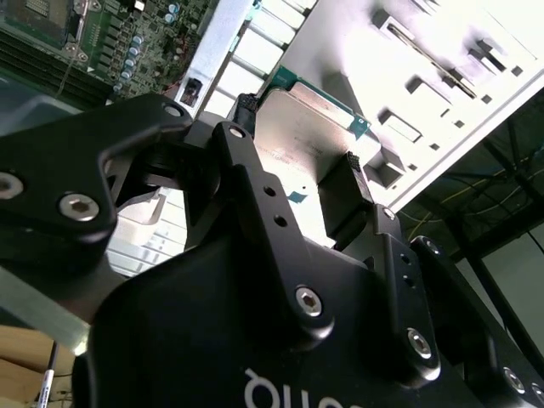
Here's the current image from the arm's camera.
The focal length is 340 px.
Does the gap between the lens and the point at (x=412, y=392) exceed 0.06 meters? Yes.
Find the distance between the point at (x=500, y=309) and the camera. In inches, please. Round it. 48
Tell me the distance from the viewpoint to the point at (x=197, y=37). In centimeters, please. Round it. 34
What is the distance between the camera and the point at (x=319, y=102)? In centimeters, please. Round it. 14
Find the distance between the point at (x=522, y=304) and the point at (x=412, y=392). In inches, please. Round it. 59
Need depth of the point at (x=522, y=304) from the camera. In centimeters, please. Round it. 122
